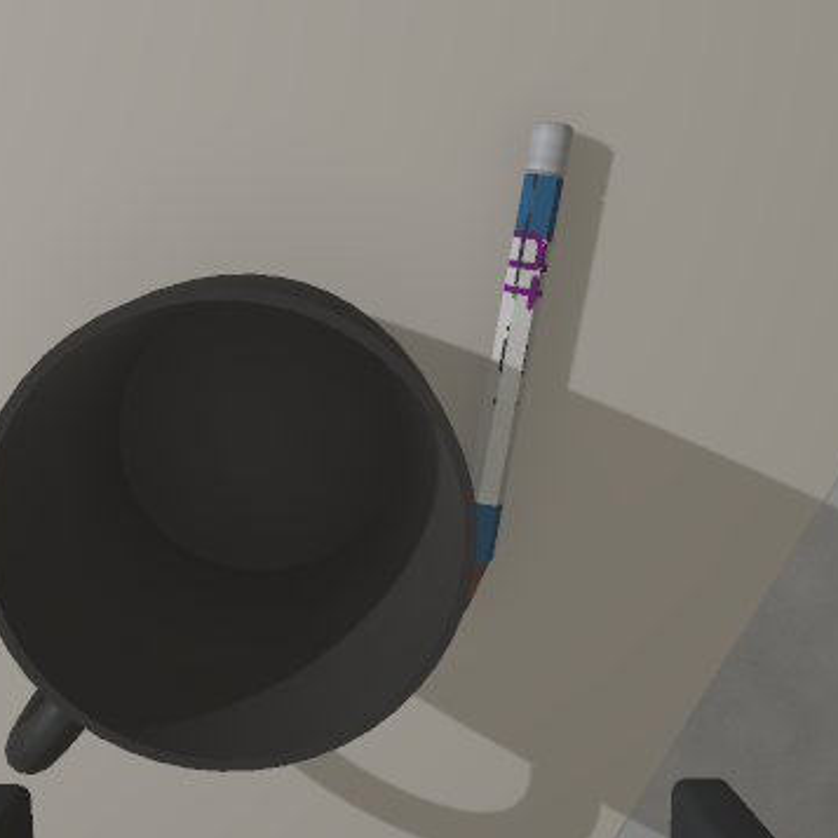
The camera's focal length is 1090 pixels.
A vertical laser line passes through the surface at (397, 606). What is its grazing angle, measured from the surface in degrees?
2 degrees
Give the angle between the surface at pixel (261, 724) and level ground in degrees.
90 degrees
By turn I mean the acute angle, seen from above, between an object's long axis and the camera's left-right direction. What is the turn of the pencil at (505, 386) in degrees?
81 degrees
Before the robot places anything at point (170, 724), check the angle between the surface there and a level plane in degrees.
90 degrees
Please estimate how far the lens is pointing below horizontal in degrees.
78 degrees
